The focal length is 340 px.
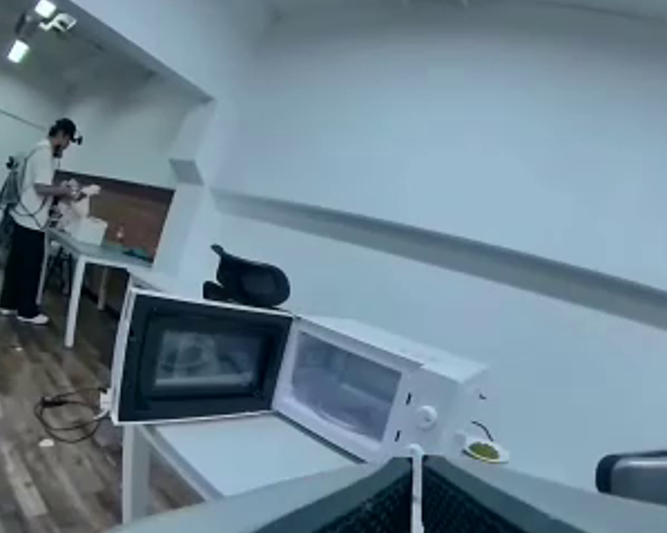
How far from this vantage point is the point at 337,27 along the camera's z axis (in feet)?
7.89

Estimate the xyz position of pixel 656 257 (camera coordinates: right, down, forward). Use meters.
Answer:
(1.418, -0.070, 1.066)

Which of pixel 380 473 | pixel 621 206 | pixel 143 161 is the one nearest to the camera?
pixel 380 473

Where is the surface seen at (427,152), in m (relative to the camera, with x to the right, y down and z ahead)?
(0.497, -0.642, 1.783)

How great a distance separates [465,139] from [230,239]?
1857 millimetres

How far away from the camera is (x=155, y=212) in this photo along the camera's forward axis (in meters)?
3.27

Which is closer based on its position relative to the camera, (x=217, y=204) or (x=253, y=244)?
(x=253, y=244)

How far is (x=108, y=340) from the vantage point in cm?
279.6

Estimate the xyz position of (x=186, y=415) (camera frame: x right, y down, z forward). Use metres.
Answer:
(-0.310, 0.294, 0.652)

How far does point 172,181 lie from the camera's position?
3.01m

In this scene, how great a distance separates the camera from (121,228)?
354.5 centimetres

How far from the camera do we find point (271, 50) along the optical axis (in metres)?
2.76

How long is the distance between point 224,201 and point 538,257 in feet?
7.71

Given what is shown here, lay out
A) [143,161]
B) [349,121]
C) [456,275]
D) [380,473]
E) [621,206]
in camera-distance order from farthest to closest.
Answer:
[143,161]
[349,121]
[456,275]
[621,206]
[380,473]

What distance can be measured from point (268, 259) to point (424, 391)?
77.89 inches

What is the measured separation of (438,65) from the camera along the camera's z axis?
1.86 meters

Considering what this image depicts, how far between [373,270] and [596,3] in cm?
217.9

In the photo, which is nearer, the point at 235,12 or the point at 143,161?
the point at 235,12

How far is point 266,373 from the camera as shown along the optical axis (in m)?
0.78

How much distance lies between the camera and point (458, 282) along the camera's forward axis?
5.484 feet

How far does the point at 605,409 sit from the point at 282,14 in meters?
3.83

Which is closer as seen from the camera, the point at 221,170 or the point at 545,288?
the point at 545,288

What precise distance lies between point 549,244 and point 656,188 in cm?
61.7
